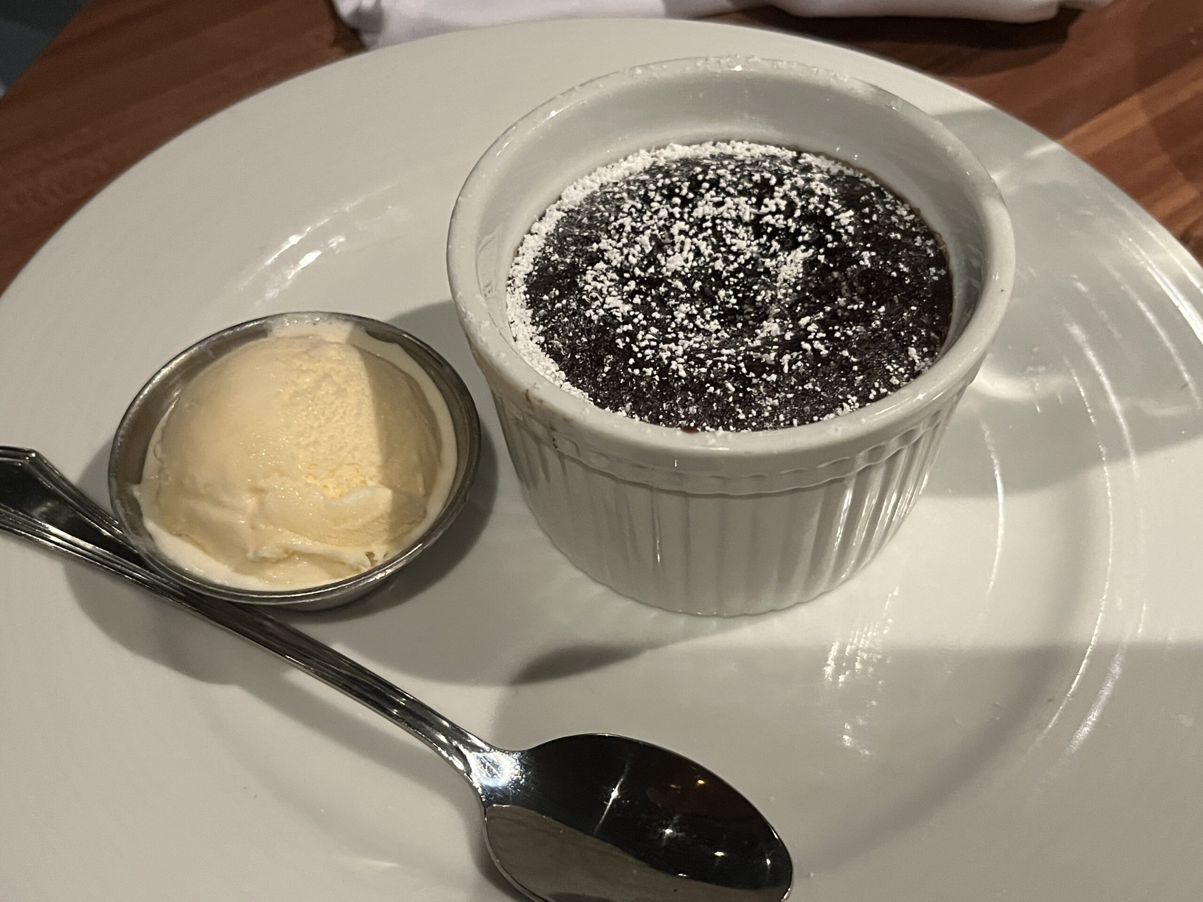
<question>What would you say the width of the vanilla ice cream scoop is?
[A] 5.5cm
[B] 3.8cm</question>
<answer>A</answer>
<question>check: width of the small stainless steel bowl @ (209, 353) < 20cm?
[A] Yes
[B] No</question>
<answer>A</answer>
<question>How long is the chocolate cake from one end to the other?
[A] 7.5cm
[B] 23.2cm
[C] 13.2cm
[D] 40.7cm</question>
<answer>A</answer>
